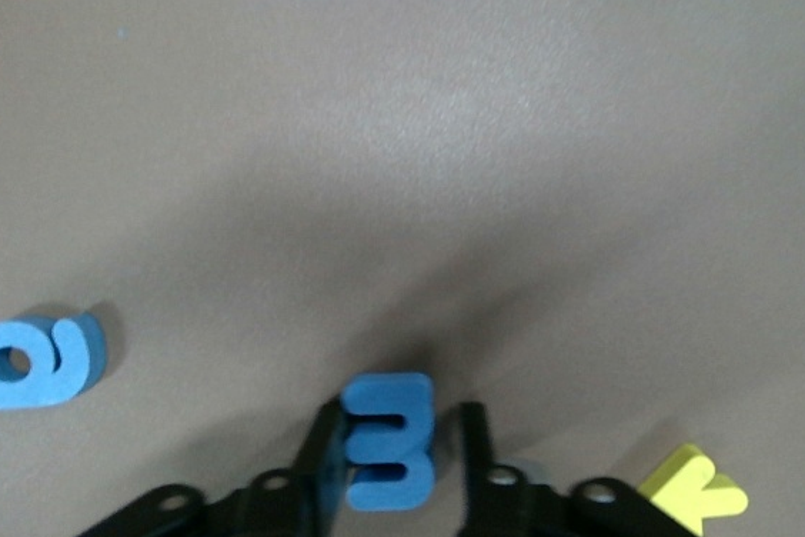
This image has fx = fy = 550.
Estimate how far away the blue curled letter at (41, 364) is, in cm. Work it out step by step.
True size: about 2.3 cm
Edge pixels: (39, 317), (44, 405)
Size in the image = sqrt((44 - 39)^2 + (405 - 317)^2) = 88 px
Distance from the camera = focal length * true size / size in the image = 550 * 2.3 / 88 = 14.4 cm
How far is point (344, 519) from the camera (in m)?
0.16
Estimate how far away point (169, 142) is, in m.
0.15
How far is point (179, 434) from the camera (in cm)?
15.3
